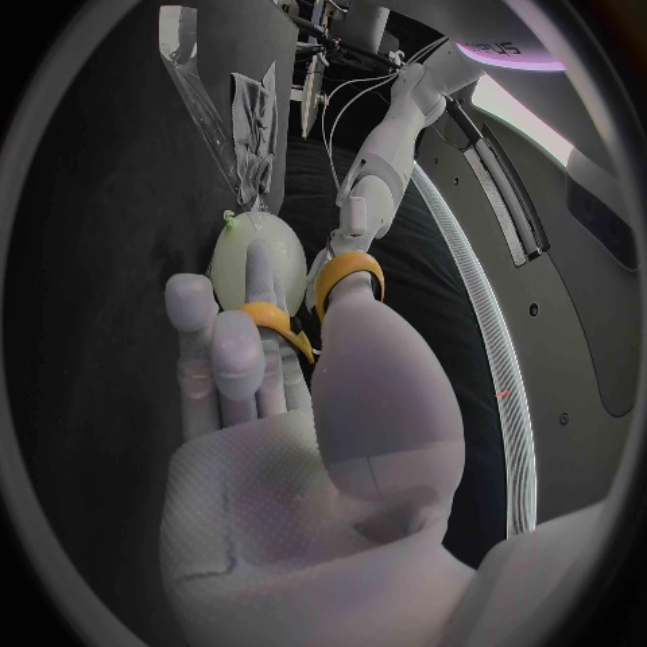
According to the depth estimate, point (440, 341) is 105.4 centimetres from the camera.
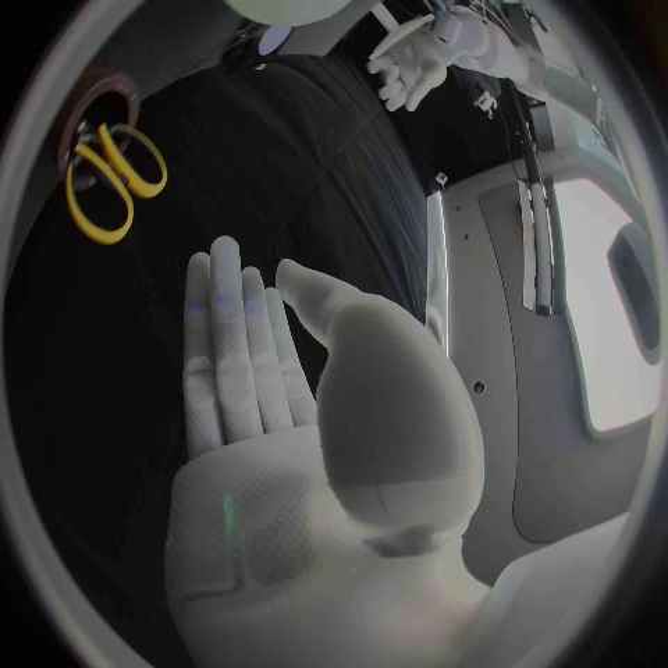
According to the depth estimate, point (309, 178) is 71.5 centimetres from the camera.
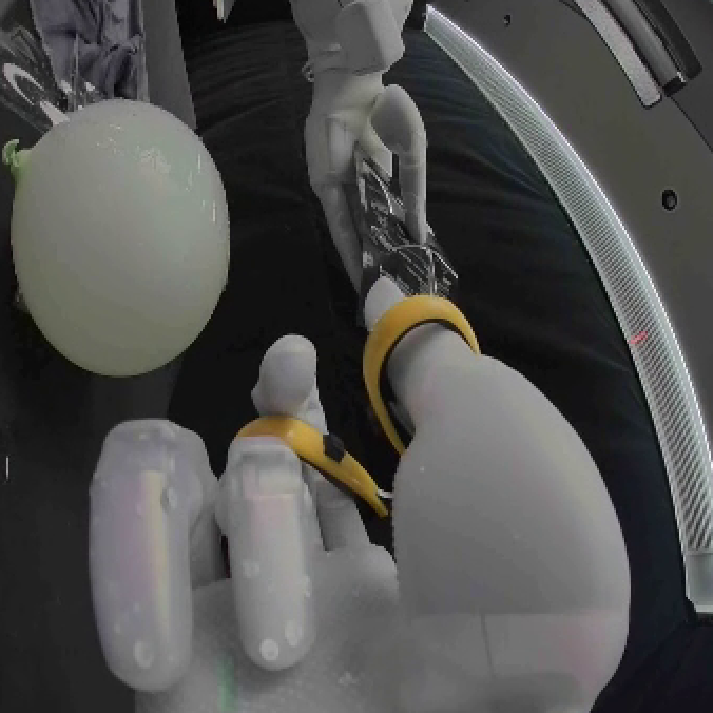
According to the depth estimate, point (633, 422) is 85.0 centimetres from the camera.
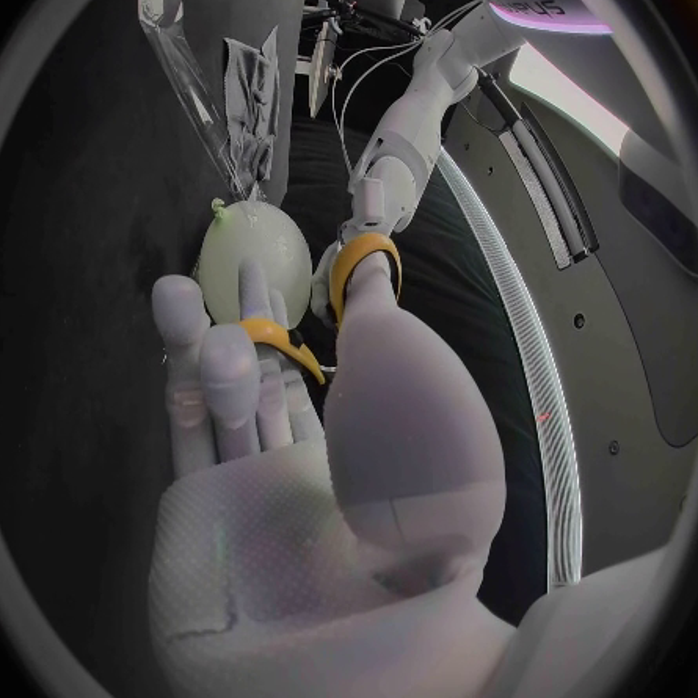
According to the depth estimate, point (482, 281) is 146.7 centimetres from the camera.
